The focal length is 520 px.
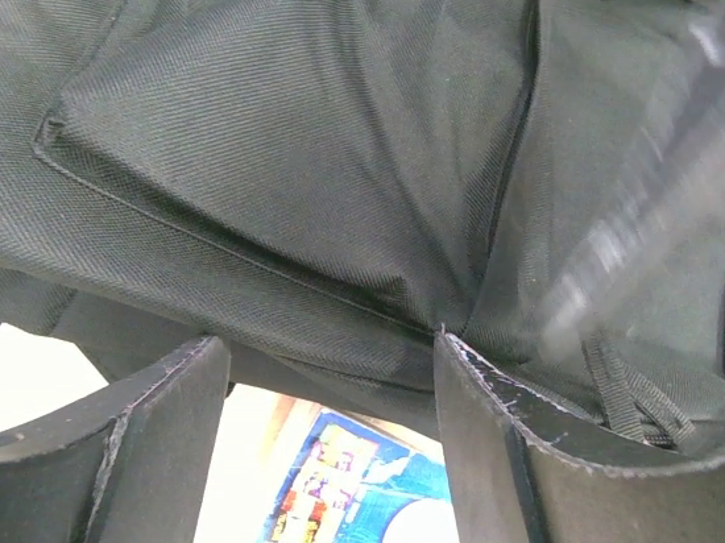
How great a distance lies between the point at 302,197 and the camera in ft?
0.529

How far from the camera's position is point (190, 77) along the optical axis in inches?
5.89

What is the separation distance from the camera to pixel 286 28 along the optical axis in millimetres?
169

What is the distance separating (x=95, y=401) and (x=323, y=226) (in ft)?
0.286

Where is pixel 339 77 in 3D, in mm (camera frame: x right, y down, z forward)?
(-8, -67, 176)

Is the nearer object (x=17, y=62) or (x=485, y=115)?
(x=17, y=62)

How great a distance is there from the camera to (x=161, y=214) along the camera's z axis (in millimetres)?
143

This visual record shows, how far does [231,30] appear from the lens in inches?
6.27

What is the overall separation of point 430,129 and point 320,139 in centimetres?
4.6

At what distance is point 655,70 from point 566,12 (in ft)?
0.215

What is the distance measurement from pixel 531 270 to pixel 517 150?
4.7 cm

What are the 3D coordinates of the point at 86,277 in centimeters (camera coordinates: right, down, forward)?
(-6.9, 0.1, 12.7)

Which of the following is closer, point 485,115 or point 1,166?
point 1,166

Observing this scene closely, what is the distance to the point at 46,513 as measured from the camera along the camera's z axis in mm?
63

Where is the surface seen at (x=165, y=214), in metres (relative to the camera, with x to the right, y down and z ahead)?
(-0.056, -0.016, 0.144)

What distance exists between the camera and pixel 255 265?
5.98 inches

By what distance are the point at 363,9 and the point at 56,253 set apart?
0.434 ft

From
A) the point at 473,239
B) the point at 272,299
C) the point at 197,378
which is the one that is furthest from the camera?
the point at 473,239

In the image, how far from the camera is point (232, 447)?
0.681 ft

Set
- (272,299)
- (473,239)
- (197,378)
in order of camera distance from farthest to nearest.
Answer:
1. (473,239)
2. (272,299)
3. (197,378)

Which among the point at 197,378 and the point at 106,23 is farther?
the point at 106,23

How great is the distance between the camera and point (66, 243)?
128 mm

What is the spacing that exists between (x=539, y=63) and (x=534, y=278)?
3.63 inches
